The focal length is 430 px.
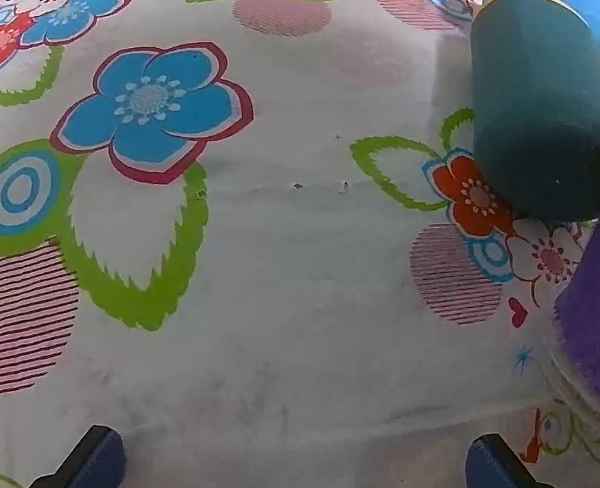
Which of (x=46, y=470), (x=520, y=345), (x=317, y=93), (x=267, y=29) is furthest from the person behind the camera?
(x=267, y=29)

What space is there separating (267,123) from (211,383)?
0.341ft

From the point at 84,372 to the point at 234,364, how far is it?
47mm

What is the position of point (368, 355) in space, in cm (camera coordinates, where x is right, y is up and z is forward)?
(2.1, -3.3, 12.5)

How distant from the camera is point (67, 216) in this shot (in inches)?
5.65

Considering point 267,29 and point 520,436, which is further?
point 267,29

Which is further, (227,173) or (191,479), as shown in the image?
(227,173)

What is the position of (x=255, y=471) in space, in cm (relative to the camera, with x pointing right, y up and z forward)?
(-1.2, -6.2, 10.6)

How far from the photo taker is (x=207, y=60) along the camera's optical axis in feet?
0.628

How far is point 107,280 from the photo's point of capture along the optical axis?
13.2cm

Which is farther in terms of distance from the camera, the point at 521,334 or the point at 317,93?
the point at 317,93

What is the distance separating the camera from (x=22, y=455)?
100 millimetres

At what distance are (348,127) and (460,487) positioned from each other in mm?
138

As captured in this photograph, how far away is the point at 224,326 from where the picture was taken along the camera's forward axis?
12.7cm

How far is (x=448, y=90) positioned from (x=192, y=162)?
4.92 inches

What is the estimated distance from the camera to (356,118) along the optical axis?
176mm

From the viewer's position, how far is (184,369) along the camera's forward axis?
119mm

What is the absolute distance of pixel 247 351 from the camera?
123 millimetres

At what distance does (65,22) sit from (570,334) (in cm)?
29.8

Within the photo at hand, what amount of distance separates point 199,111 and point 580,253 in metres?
0.167

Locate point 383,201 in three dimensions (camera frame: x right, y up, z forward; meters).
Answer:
(0.030, 0.016, 0.154)

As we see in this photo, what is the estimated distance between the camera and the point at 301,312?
13.1 cm

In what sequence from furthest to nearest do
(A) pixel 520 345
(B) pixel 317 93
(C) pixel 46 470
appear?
1. (B) pixel 317 93
2. (A) pixel 520 345
3. (C) pixel 46 470
